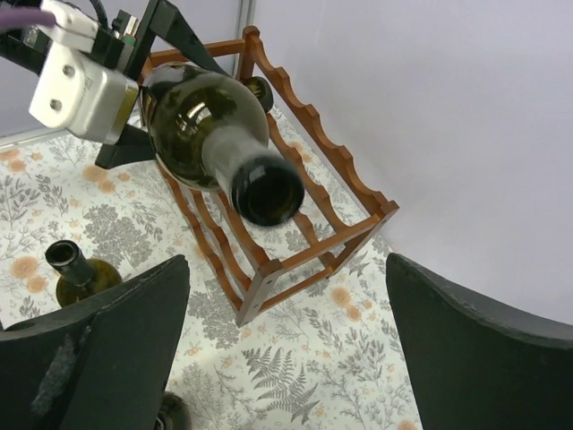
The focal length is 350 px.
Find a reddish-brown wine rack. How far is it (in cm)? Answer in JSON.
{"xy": [255, 302], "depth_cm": 51.0}
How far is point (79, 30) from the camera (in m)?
0.17
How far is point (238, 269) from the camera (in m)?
0.55
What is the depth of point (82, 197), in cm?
68.6
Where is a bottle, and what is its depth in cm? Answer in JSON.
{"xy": [206, 121], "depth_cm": 19.0}
